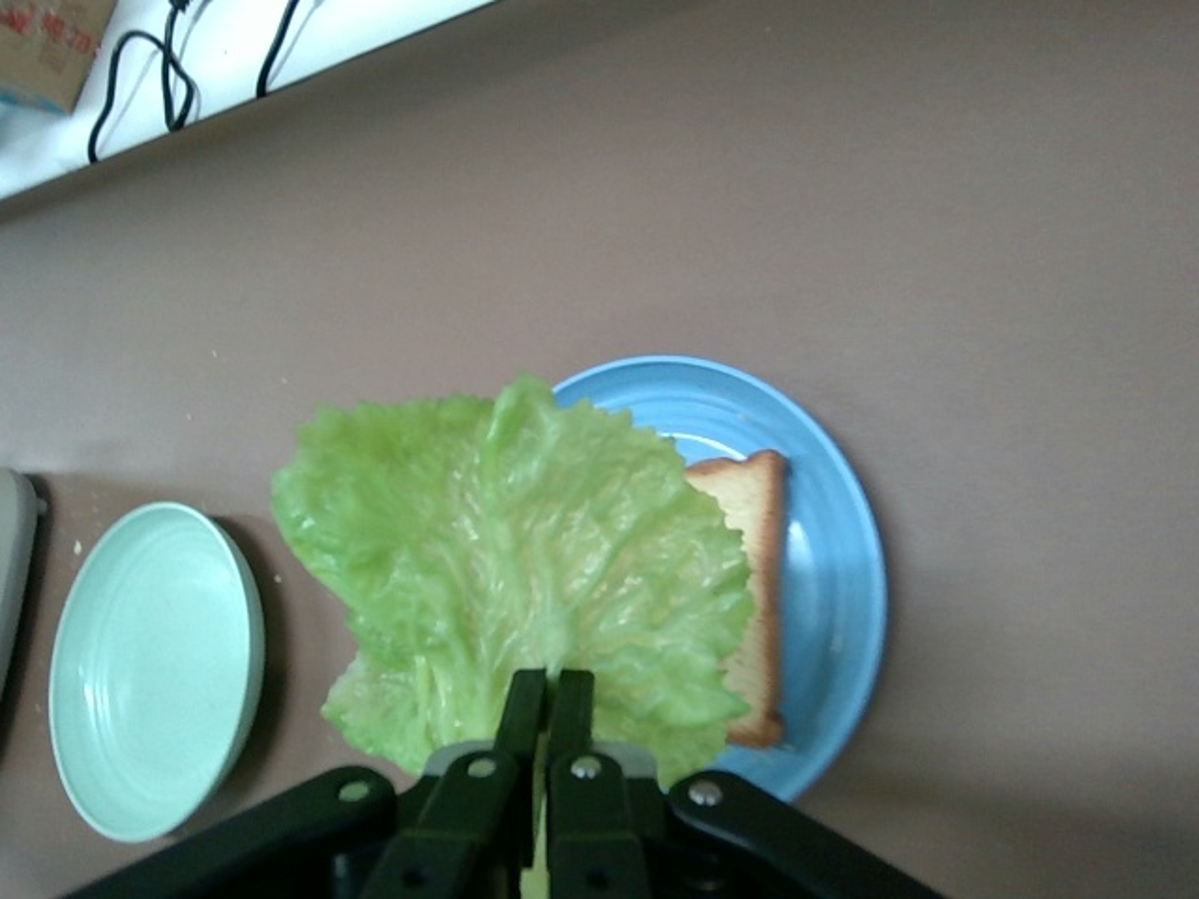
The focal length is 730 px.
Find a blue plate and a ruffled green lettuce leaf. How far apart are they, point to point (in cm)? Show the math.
Blue plate: at (705, 403), depth ≈ 30.9 cm
Ruffled green lettuce leaf: at (510, 532), depth ≈ 15.3 cm
Gap in the image plane ≈ 7.3 cm
Depth gap = 30.9 - 15.3 = 15.6 cm
Total distance = √(gap in the image plane² + depth gap²) = √(7.3² + 15.6²) = 17.2 cm
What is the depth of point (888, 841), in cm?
26.7
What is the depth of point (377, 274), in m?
0.449
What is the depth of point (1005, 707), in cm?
25.8
